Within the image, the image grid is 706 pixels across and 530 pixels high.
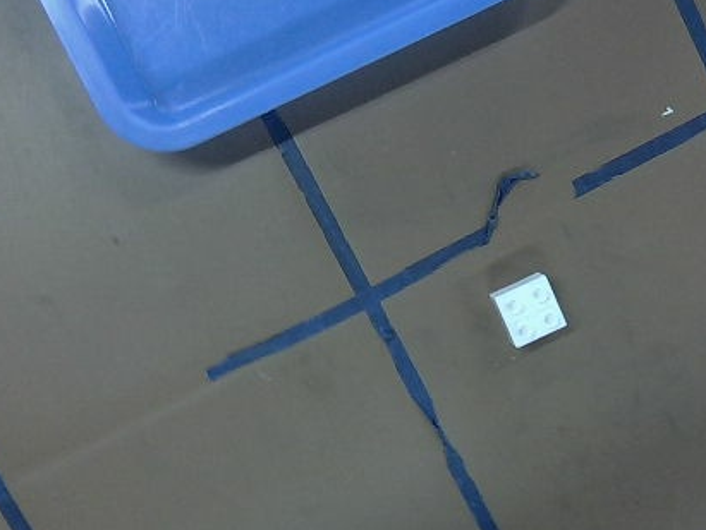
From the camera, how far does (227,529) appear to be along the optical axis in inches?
18.58

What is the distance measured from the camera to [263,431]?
46.7cm

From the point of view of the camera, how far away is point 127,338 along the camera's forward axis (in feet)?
1.526

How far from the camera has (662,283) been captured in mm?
454

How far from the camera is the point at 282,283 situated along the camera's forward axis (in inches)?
18.13

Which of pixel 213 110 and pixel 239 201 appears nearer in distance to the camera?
pixel 213 110

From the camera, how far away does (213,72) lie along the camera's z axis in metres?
0.453

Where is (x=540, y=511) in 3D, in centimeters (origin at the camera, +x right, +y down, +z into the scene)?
(11.3, 15.0, 46.7)

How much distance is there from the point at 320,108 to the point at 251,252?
9.0cm

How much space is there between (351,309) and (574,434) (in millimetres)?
153

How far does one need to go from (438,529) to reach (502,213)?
0.193m

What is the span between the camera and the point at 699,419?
0.460 metres

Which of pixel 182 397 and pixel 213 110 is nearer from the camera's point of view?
pixel 213 110

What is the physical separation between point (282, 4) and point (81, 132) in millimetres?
132

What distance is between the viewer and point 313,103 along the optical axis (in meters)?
0.452

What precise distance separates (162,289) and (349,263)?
4.20 inches

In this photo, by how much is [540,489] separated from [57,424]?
0.284m

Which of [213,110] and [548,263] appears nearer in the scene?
[213,110]

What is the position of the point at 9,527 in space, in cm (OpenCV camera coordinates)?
(-19.9, 15.3, 47.5)

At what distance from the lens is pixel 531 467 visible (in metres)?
0.465

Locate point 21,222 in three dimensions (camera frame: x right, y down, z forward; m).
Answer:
(-0.183, -0.023, 0.462)
